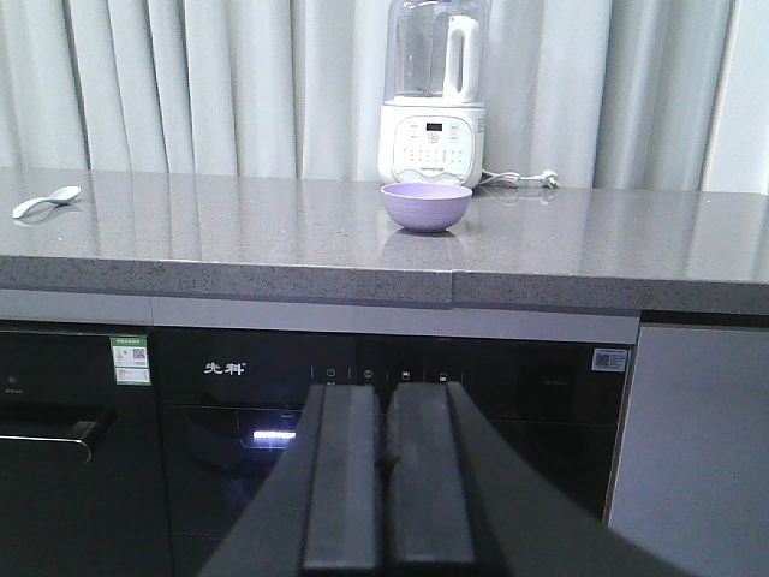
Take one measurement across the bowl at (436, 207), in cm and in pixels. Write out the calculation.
Real span: about 11.7 cm
Edges: (385, 207), (466, 207)
Span in pixels = 466 - 385 = 81 px
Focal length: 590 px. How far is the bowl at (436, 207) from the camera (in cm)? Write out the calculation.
Distance from the camera = focal length * real span / span in pixels = 590 * 11.7 / 81 = 85.2 cm
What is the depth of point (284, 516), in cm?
7.8
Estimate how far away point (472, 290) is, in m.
0.71
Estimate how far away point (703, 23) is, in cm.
120.9
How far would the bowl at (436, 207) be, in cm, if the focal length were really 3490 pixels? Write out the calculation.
Distance from the camera = focal length * real span / span in pixels = 3490 * 11.7 / 81 = 504.1 cm
